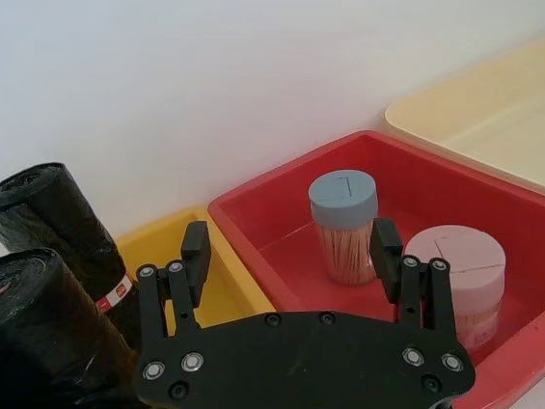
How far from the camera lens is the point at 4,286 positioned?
5.26 inches

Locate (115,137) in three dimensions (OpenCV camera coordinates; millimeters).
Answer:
(-123, -52, 297)

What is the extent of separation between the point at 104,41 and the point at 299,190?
0.21 m

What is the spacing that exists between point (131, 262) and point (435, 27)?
1.298ft

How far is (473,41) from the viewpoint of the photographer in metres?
0.44

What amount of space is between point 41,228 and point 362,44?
32.2 cm

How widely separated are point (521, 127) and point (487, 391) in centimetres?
41.9

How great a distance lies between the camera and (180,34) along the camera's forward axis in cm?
29.4

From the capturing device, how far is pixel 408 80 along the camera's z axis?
417 millimetres

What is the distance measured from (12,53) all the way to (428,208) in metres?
0.34

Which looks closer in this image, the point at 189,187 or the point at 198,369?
the point at 198,369

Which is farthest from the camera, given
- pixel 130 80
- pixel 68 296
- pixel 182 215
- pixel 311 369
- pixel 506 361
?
pixel 182 215

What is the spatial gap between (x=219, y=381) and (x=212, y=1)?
28.6 centimetres

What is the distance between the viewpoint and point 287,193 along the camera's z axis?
367mm

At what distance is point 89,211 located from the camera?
0.24 meters

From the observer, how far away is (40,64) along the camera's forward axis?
0.848 ft

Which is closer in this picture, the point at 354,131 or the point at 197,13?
the point at 197,13

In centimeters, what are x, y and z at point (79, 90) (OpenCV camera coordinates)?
(-14.0, -8.3, 27.5)

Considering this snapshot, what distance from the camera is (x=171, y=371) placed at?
4.14 inches

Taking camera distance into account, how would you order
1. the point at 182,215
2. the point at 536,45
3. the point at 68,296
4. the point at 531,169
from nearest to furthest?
the point at 68,296
the point at 182,215
the point at 531,169
the point at 536,45

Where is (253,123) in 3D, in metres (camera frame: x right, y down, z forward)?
(-0.018, -0.074, 0.348)

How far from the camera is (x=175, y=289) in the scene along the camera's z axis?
0.479 feet

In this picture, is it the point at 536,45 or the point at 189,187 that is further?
the point at 536,45
